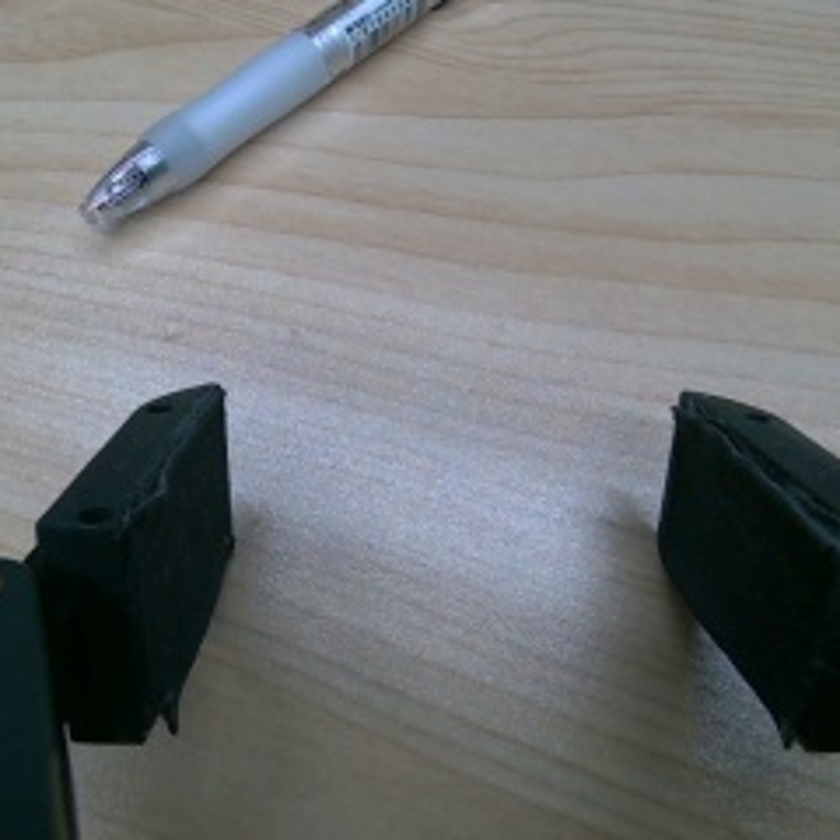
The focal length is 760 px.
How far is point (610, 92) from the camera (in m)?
0.15
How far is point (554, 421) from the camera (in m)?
0.12
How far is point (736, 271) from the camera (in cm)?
13.1
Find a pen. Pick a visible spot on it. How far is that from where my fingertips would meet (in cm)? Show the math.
Where the fingertips would meet: pixel (443, 463), depth ≈ 11.2 cm
Pen: pixel (257, 96), depth ≈ 13.9 cm
Forward = object depth − fingertip depth = 13.9 − 11.2 = 2.7 cm
Right of the fingertips ≈ -3.2 cm
Down from the fingertips ≈ -6.6 cm
Distance = √(forward² + right² + down²) = √(2.7² + (-3.2)² + (-6.6)²) = 7.8 cm
